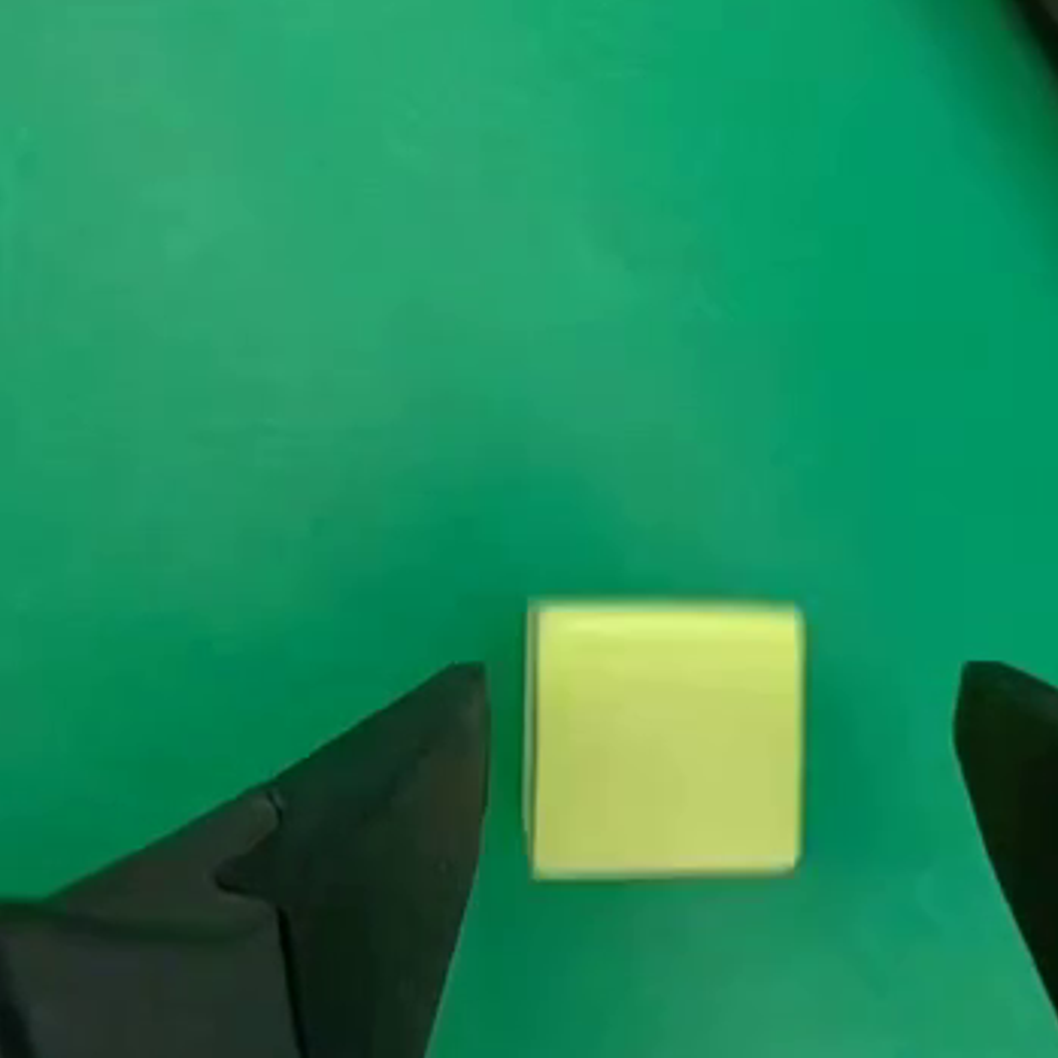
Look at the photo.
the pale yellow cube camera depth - 10.8cm
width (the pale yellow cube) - 3.1cm
